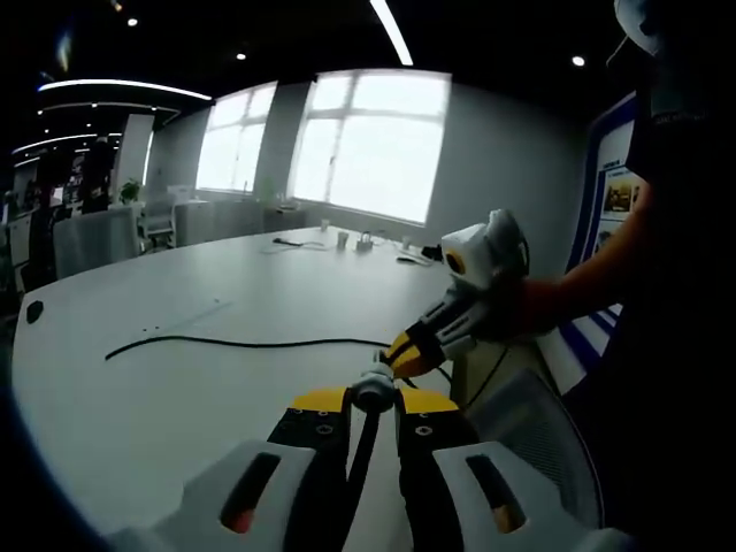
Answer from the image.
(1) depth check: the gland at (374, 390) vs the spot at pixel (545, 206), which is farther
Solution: The spot at pixel (545, 206)
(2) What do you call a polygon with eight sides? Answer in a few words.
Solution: An octagon
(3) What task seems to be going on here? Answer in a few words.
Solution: Working a fitting on a black cable
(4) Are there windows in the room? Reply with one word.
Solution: Yes
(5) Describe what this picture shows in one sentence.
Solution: A gripper with yellow-tipped jaws holds a small fitting with a black cable over a white table, while a person's arm guides a second similar gripper towards it in a dim office.
